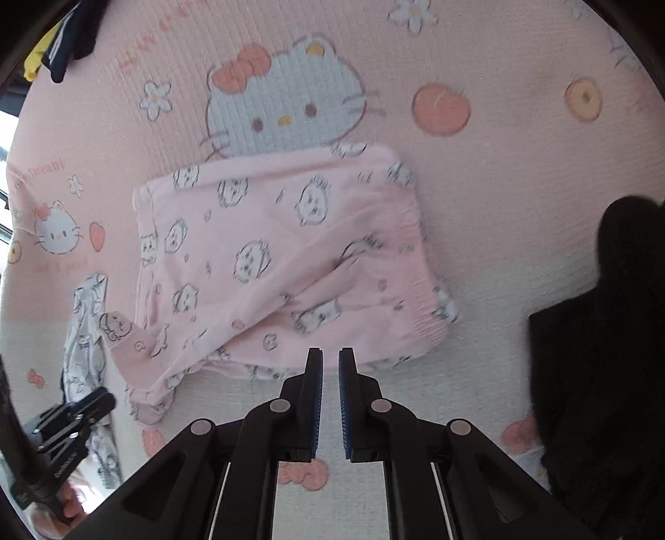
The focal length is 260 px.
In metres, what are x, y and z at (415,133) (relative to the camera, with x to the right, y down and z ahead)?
(0.070, -0.125, 0.188)

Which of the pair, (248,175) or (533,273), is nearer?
(533,273)

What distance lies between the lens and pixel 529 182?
0.147m

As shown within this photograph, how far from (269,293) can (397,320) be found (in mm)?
86

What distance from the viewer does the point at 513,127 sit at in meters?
0.159

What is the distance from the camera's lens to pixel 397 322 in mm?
150

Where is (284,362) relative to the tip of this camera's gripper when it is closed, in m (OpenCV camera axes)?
(-0.034, 0.020, 0.036)

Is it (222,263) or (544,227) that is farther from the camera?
(222,263)

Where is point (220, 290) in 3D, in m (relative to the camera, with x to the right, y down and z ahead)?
(-0.095, 0.009, 0.201)

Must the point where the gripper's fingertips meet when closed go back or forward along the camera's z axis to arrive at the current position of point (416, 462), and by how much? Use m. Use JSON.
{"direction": "back", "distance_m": 0.077}

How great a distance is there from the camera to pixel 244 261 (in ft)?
0.643

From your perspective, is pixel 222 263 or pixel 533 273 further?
pixel 222 263

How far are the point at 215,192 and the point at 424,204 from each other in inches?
7.33

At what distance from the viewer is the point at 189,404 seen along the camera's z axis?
0.593 ft

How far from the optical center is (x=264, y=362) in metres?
0.168

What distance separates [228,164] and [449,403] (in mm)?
266

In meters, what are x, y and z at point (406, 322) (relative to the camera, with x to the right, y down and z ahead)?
(0.044, 0.026, 0.148)

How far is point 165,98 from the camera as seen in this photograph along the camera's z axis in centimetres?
18.0

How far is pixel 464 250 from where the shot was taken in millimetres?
152

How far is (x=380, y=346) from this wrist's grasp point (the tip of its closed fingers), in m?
0.033

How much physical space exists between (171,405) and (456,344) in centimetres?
24.5

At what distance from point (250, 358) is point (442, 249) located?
15.0 centimetres

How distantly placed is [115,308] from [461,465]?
38.7cm

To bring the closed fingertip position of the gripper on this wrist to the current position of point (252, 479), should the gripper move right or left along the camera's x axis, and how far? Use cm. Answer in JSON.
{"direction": "left", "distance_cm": 2.1}

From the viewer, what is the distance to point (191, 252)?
8.62 inches
